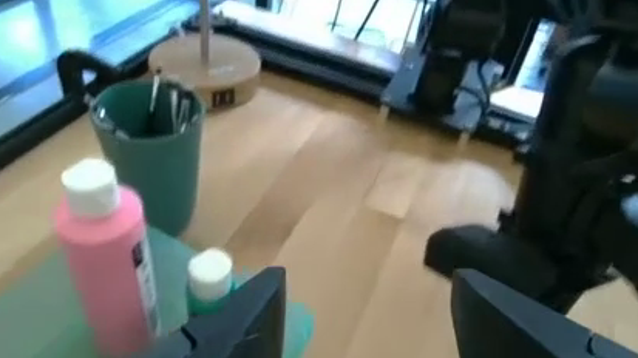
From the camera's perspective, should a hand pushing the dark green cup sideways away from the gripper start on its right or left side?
right
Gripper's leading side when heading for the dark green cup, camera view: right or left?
left
